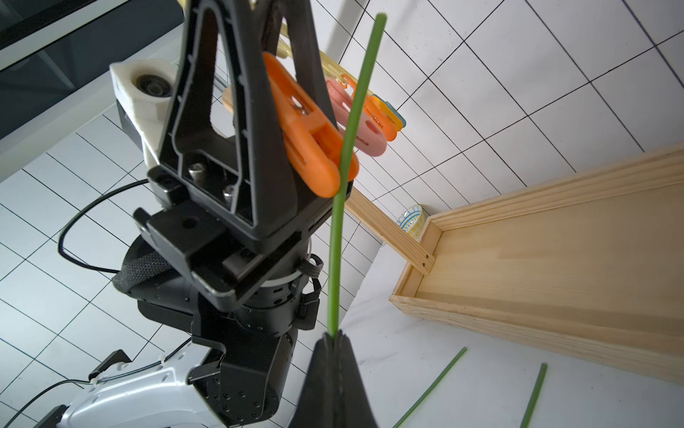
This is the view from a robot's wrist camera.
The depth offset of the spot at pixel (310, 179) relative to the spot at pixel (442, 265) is -45.5 cm.
